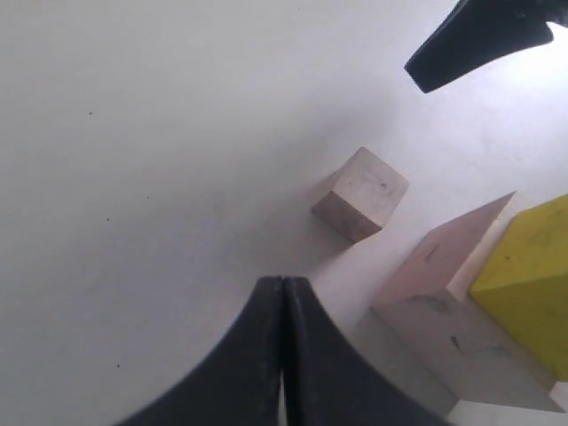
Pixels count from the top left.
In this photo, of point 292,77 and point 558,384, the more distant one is point 292,77.
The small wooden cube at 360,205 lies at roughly 261 mm from the camera.
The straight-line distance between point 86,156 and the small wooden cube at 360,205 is 167 mm.
